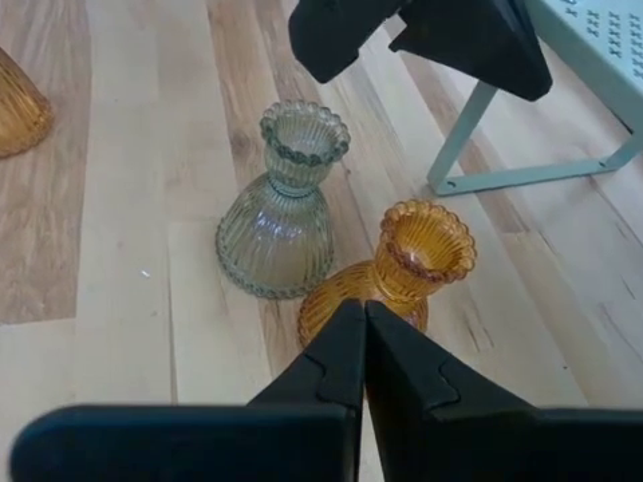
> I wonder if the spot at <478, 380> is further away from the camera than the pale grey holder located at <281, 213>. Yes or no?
no
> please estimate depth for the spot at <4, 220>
22.2 cm from the camera.
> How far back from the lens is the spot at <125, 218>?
Somewhere near 24.0 cm.
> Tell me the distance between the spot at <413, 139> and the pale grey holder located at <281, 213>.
My estimate is 16.7 cm.
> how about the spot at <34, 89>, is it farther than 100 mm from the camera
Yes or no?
yes
